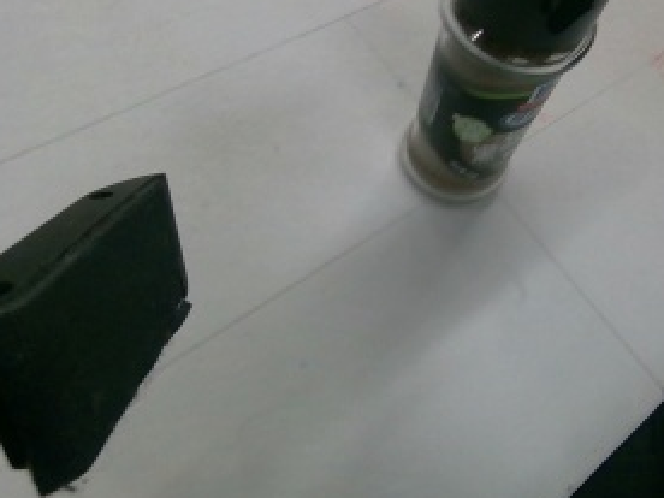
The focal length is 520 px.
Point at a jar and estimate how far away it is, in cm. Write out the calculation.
Position in the image: (496, 87)
Opposite edges: (439, 14), (553, 85)
Span in pixels = √((553 − 439)² + (85 − 14)²) = 134 px
Actual span ≈ 3.5 cm
Distance from the camera = focal length × actual span / span in pixels = 520 × 3.5 / 134 = 13.6 cm
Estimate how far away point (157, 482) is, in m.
0.14
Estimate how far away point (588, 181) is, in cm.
21.1
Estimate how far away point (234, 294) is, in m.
0.17
